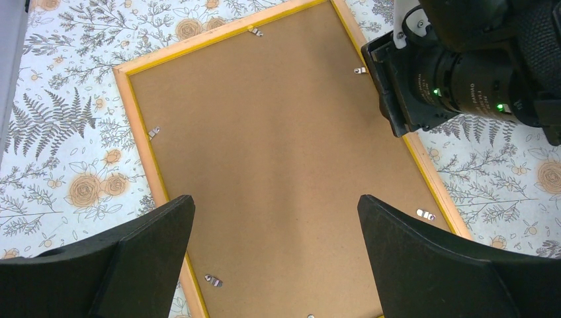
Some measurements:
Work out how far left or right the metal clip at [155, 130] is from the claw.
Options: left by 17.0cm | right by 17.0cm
left by 17.0cm

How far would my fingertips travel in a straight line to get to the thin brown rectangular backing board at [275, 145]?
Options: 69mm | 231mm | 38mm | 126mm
231mm

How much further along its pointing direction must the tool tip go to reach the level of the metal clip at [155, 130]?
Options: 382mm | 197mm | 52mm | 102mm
197mm

